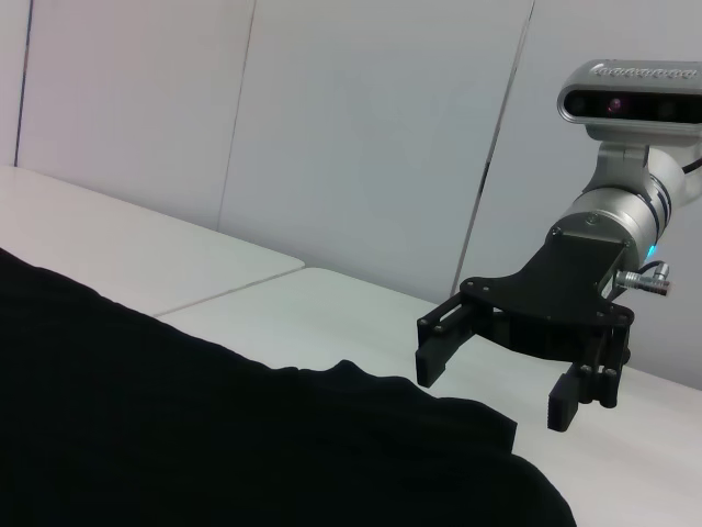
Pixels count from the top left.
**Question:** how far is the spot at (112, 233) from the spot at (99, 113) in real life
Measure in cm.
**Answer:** 28.2 centimeters.

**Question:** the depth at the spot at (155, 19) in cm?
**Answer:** 100.7 centimeters.

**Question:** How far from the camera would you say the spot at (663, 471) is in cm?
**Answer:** 55.1 centimeters.

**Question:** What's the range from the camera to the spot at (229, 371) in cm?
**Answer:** 55.1 centimeters.

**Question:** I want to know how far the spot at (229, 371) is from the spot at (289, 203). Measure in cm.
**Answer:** 47.0 centimeters.

